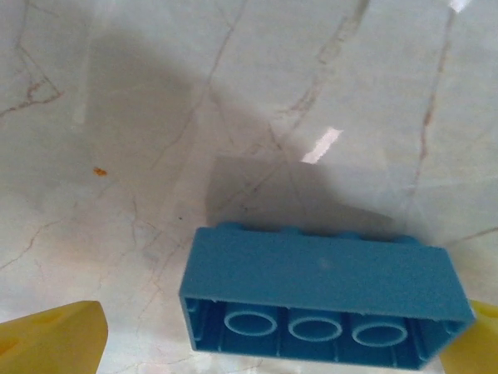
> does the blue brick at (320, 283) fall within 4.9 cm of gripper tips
yes
